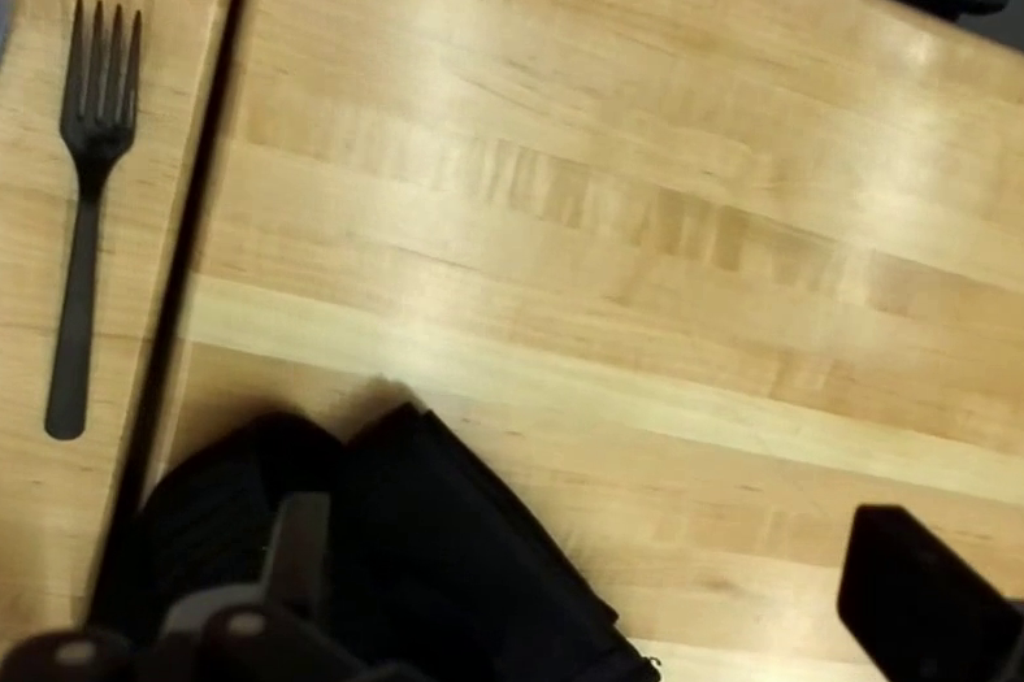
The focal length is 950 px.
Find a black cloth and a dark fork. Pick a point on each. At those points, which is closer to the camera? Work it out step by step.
Black cloth: pixel (461, 599), depth ≈ 40.4 cm
Dark fork: pixel (98, 105), depth ≈ 33.4 cm
Compare the depths: 33.4 < 40.4
Closer to the camera: dark fork
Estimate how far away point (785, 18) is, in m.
0.394
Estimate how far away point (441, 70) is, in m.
0.366
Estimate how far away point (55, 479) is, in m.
0.378
